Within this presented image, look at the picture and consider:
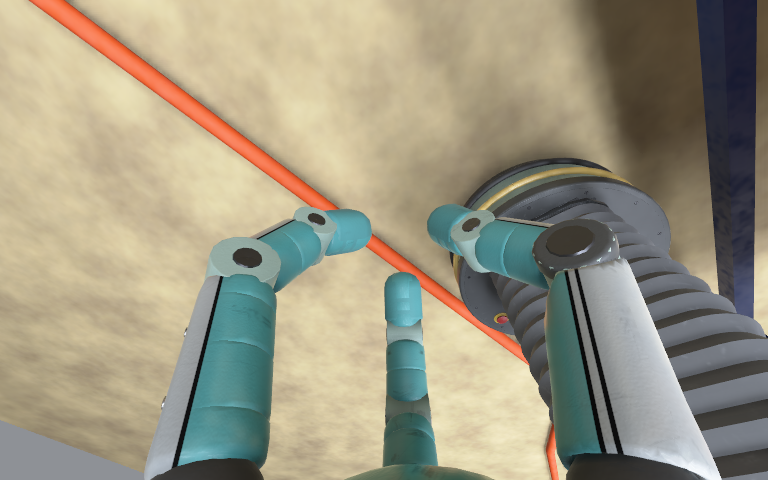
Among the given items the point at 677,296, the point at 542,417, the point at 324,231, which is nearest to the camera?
the point at 324,231

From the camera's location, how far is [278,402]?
172.9 cm

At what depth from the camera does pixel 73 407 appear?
1.822 m

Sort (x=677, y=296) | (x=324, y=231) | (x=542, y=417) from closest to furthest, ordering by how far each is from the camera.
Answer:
(x=324, y=231), (x=677, y=296), (x=542, y=417)

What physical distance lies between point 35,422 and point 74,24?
8.637 feet

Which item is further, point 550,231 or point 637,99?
point 637,99

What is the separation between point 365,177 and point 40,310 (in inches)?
63.85

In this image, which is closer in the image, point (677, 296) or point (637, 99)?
point (677, 296)

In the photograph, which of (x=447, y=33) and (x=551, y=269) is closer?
(x=551, y=269)

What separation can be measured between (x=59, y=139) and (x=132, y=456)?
2507 millimetres

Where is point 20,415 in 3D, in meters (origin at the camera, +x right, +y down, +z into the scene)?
(-2.332, 1.126, 1.898)

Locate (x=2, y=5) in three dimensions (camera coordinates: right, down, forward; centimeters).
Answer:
(-92.6, -56.9, 71.8)

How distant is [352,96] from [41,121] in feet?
3.025

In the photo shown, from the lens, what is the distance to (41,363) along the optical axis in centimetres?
156.5

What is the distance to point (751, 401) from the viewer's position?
0.332 meters

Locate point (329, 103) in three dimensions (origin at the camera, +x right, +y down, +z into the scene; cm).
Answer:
(-15.1, -37.9, 82.2)

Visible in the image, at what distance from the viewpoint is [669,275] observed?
1.534 ft

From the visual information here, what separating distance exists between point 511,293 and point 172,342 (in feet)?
5.166

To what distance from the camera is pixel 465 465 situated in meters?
2.162

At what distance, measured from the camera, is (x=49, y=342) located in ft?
4.796

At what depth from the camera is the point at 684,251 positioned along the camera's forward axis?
1068 millimetres

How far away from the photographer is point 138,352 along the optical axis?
1.490 meters

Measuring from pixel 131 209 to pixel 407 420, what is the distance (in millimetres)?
1287
